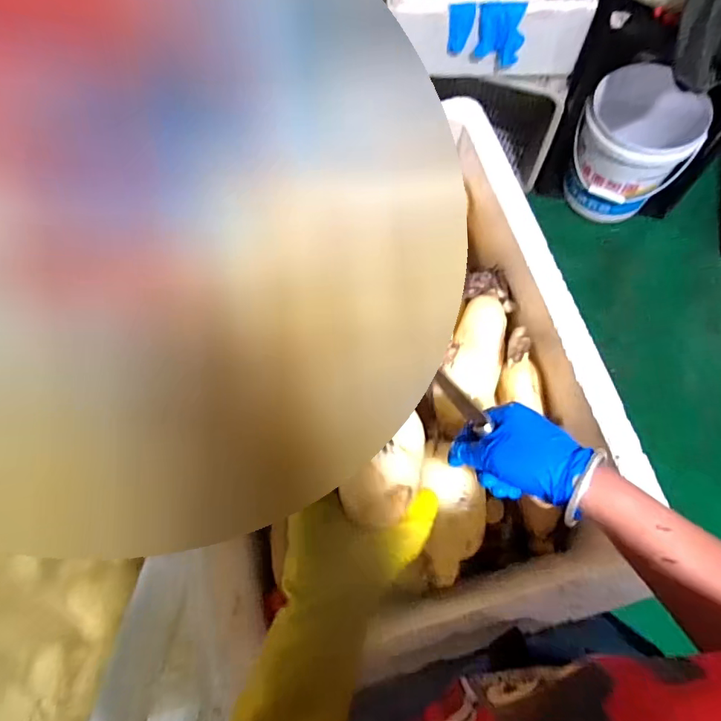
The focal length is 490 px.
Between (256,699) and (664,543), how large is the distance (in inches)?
11.12

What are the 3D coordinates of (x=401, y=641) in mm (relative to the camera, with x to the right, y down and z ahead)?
(35, 231, 423)

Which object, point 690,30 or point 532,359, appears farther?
point 690,30

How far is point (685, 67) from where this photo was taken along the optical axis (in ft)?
3.01

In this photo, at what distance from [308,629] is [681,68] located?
3.839 feet

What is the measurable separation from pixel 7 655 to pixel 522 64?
5.306 feet

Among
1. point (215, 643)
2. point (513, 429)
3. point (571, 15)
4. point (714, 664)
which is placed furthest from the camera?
point (571, 15)

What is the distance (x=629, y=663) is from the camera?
24.9 cm

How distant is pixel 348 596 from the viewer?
0.32 meters

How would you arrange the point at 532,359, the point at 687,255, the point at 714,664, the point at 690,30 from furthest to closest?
1. the point at 687,255
2. the point at 690,30
3. the point at 532,359
4. the point at 714,664

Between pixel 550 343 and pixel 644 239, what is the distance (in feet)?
3.74

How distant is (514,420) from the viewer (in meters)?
0.41

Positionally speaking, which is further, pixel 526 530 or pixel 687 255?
pixel 687 255

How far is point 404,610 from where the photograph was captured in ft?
1.76

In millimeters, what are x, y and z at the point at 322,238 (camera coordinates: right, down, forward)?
(-54, -175, 689)

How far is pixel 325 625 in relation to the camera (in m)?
0.31

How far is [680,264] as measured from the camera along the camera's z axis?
138.4 centimetres

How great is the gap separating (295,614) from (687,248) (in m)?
1.51

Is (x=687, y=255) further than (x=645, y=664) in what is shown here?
Yes

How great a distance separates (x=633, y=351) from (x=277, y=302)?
4.140ft

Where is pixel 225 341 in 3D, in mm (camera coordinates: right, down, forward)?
(-192, -29, 708)

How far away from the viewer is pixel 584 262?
60.74 inches

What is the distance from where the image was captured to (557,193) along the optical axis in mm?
1495
